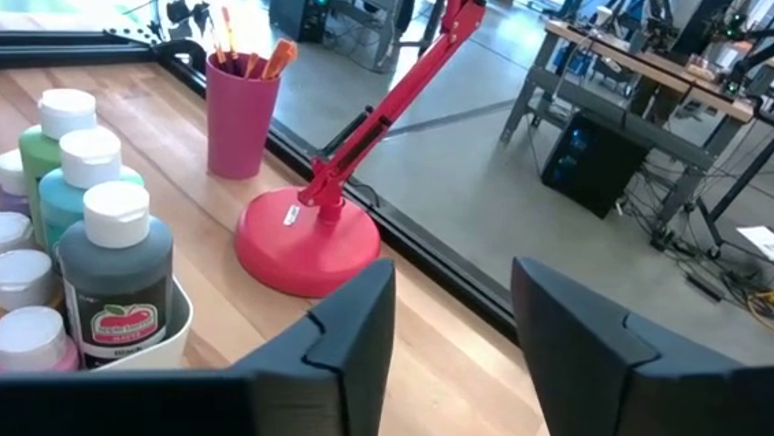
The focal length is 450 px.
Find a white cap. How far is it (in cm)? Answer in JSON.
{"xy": [117, 199], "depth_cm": 21.2}
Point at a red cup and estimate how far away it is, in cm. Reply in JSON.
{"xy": [241, 98], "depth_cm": 46.6}
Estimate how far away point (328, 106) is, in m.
2.74
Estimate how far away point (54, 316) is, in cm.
22.2
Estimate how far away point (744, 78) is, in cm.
258.4
